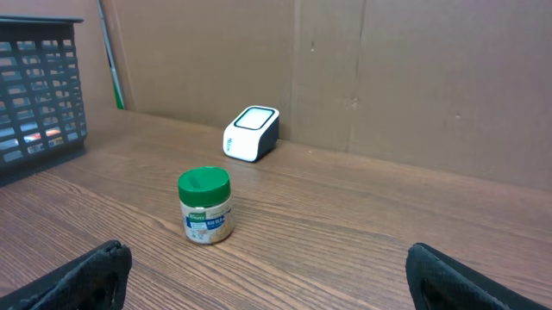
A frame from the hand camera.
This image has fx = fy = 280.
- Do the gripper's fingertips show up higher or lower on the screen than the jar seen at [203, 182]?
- In the photo, the gripper's fingertips appear lower than the jar seen at [203, 182].
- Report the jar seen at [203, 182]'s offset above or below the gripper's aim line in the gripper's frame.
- Shift 4.3 inches down.
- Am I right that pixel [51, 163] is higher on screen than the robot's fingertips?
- Yes.
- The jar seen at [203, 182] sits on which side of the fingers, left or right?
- Left for the jar.
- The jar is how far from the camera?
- It's 14.0 inches away.
